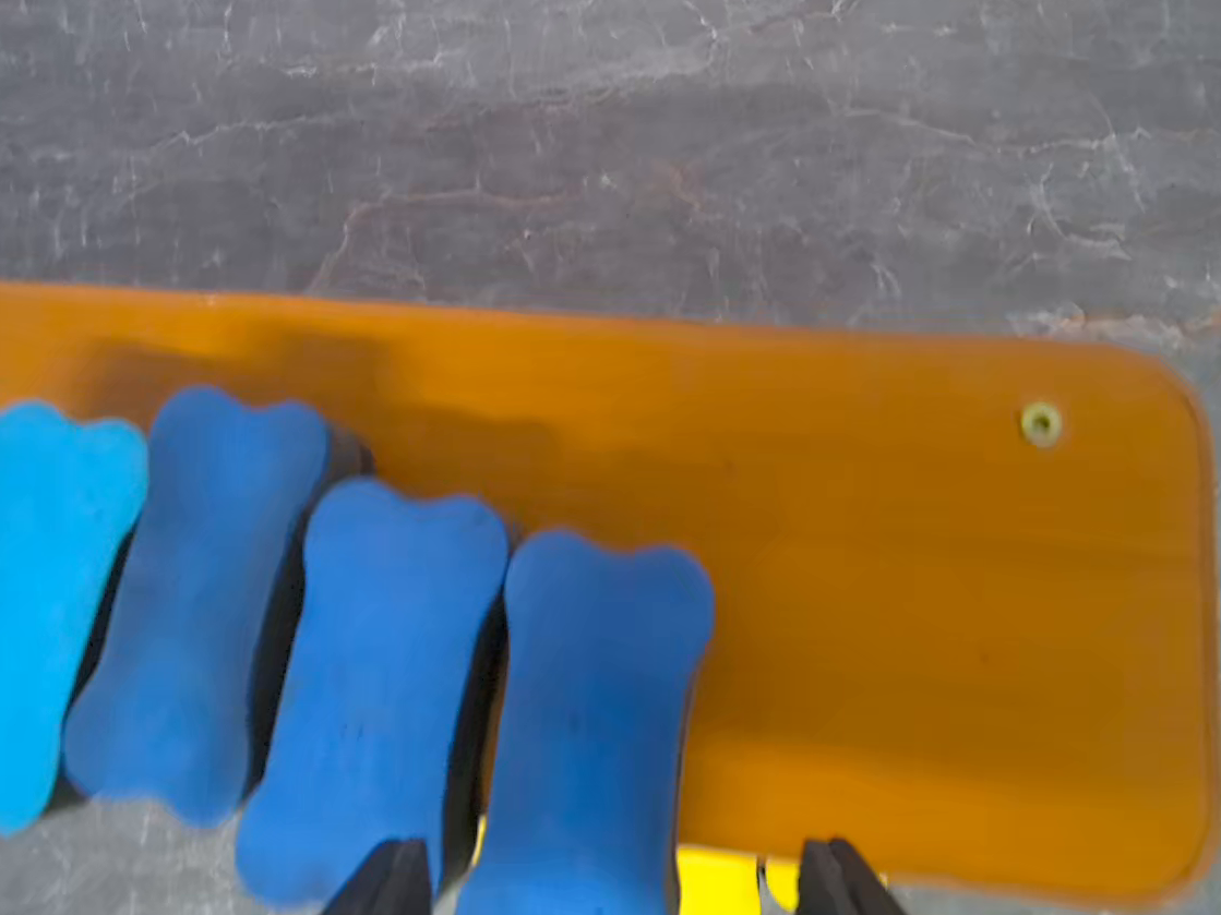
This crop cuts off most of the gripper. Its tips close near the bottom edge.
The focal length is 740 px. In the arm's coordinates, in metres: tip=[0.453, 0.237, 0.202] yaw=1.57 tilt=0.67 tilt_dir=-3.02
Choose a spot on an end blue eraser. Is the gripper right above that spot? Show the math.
End blue eraser: pixel (586, 762)
Going straight down, the gripper lands at: (623, 839)
Error right in the picture ≈ -0.006 m
Error up in the picture ≈ 0.011 m
Picture right, in the arm's axes = (cos(yaw), sin(yaw)) = (cos(1.57), sin(1.57)) = (0.001, 1.000)
Picture up, in the arm's axes = (-sin(yaw), cos(yaw)) = (-1.000, 0.001)
Move = error right * picture right + error up * picture up = -0.006 * (0.001, 1.000) + 0.011 * (-1.000, 0.001) = (-0.011, -0.006) m
New position = tip + move = (0.453, 0.237) + (-0.011, -0.006) = (0.442, 0.231) m
Distance to move = sqrt((-0.011)^2 + (-0.006)^2) = 0.013 m
Lined up (within 0.02 m)? 0.013 < 0.02, so yes
